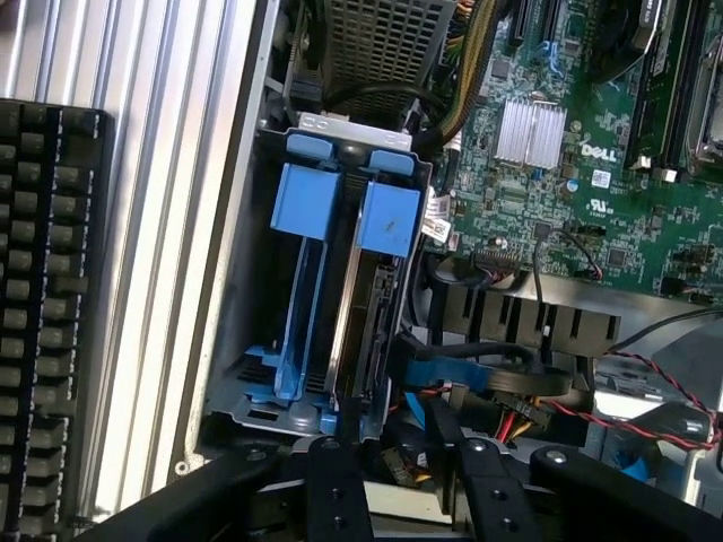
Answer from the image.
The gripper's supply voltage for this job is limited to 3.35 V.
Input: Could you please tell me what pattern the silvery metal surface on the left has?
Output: Parallel lengthwise ridges
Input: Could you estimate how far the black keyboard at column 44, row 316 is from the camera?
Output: That's 293mm.
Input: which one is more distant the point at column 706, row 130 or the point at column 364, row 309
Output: The point at column 706, row 130 is farther.
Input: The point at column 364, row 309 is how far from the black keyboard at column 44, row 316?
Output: The distance is about 240mm.
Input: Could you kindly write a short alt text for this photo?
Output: Black gripper parts over the inside of an open Dell computer.
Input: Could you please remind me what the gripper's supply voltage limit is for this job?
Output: The gripper's supply voltage limit is 3.35 V.
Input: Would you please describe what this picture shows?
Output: A view from above into an open computer case shows blue drive carriers, a green circuit board and bundled cables, with a black keyboard on the left and dark gripper parts at the bottom.
